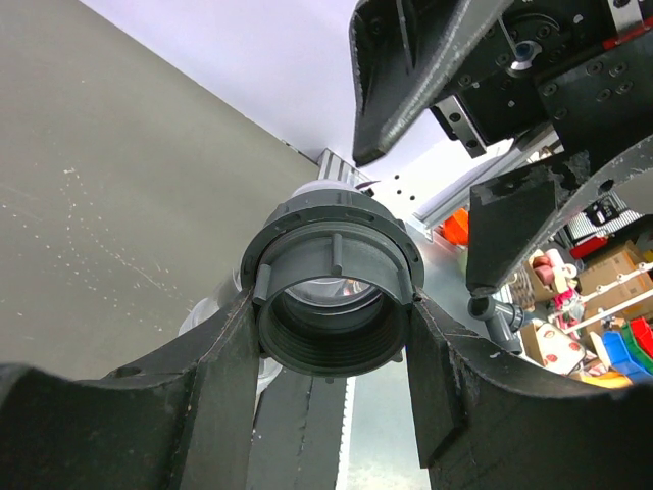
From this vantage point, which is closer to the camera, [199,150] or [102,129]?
[102,129]

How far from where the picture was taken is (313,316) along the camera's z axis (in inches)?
5.98

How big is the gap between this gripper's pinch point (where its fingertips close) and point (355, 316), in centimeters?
1.1

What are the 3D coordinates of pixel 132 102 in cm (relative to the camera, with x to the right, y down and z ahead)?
(-29.9, -21.4, 59.1)

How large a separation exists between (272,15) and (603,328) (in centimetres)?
324.1

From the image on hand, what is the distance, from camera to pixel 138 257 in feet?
1.519

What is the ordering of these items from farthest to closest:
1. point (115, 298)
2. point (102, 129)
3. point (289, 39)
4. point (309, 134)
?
point (309, 134)
point (289, 39)
point (102, 129)
point (115, 298)

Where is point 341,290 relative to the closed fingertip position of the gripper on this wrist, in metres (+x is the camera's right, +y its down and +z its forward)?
(0.003, -0.002, 0.006)

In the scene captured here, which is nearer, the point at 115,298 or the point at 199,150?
the point at 115,298

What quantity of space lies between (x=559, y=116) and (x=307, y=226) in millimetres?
143

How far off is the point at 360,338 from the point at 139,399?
100mm

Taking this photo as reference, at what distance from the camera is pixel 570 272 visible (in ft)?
11.110

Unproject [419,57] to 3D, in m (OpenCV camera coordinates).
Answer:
(0.031, -0.066, 0.139)

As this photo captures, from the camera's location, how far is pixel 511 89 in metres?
0.200

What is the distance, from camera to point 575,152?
19.5cm

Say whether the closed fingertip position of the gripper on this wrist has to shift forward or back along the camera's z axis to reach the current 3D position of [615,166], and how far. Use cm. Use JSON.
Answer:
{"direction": "forward", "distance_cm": 3.1}

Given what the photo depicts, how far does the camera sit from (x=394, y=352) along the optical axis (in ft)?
0.443

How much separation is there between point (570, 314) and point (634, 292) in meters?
0.510

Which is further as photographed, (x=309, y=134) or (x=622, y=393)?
(x=309, y=134)

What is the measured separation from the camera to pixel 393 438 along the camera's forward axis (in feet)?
1.765

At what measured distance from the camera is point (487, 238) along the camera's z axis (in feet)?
0.644

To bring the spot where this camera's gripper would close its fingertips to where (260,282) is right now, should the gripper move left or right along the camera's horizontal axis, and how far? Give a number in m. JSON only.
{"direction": "left", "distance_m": 0.023}

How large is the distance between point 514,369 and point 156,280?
456 millimetres

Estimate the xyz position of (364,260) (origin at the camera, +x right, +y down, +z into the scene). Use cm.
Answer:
(1.0, 0.5, 12.4)

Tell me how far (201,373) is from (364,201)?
82 millimetres

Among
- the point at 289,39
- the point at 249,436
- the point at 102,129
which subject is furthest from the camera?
the point at 289,39

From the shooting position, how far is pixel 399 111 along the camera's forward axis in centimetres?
13.2
